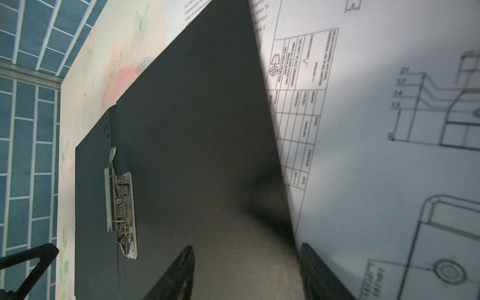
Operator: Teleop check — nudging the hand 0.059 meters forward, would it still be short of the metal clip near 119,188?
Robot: Yes
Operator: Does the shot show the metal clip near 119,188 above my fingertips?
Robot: Yes
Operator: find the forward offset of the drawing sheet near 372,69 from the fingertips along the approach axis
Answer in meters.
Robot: 0.029 meters
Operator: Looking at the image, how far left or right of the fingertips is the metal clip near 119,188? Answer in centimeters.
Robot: 16.1 centimeters to the left
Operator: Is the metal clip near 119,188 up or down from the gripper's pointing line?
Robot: Down
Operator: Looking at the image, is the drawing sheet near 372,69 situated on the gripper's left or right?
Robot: Right
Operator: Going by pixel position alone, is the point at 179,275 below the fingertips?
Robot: Yes
